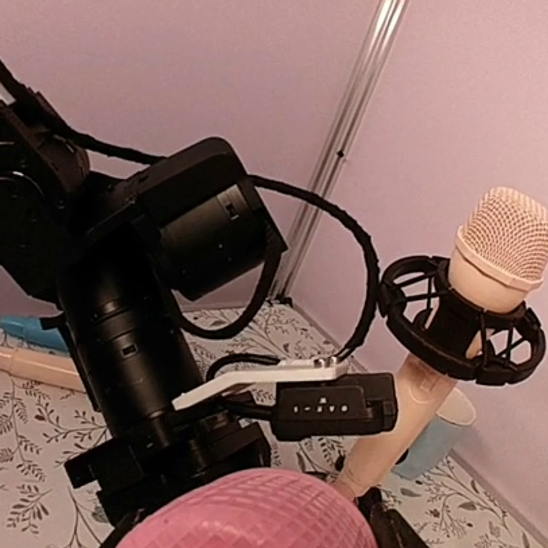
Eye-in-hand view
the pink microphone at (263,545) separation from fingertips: 1.8 inches
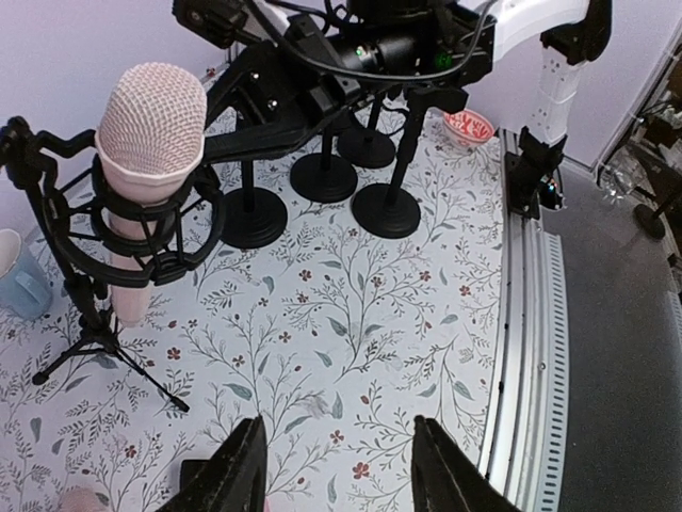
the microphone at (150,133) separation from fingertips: 5.4 inches
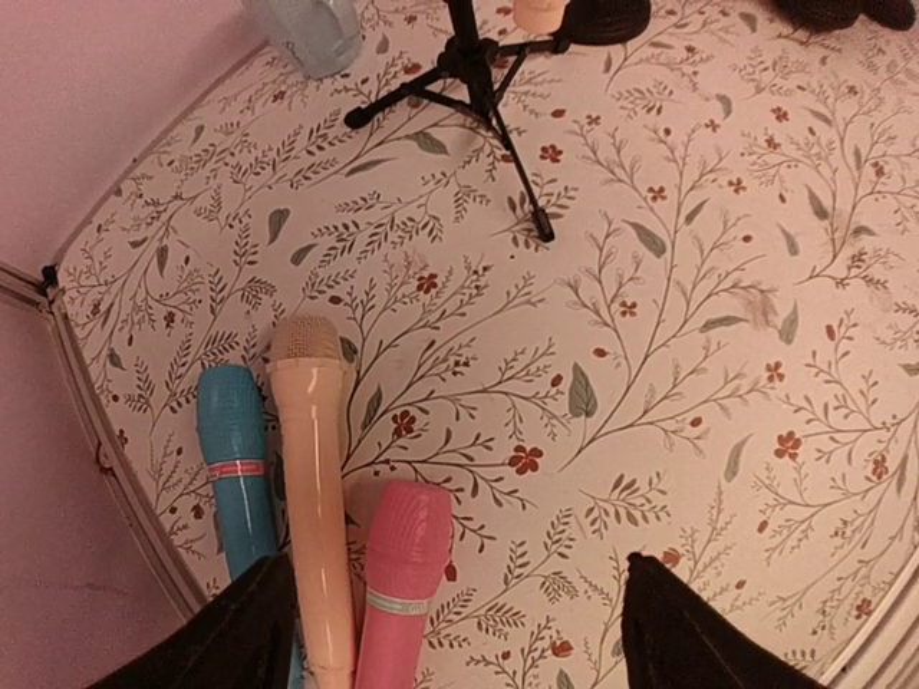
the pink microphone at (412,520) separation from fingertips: 5.9 inches
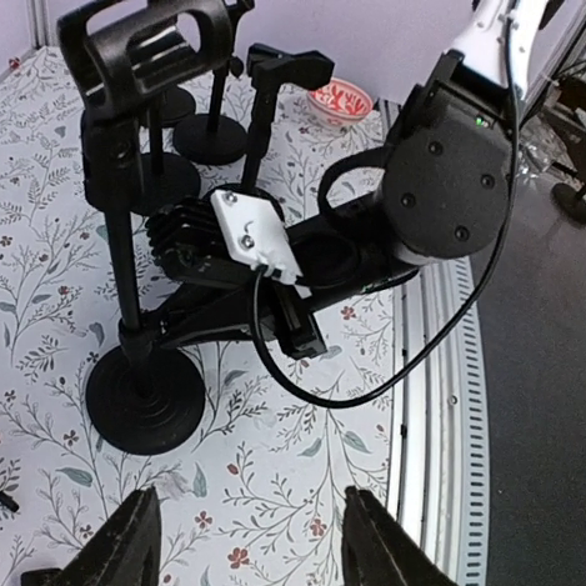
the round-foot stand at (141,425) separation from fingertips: 11.4 inches
